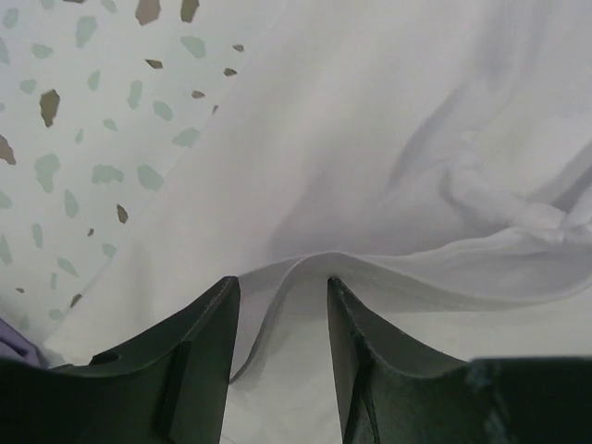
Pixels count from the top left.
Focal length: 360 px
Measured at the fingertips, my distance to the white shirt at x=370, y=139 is 0.079m.
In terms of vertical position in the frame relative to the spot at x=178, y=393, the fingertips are further up.
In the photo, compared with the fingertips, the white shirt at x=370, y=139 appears higher.
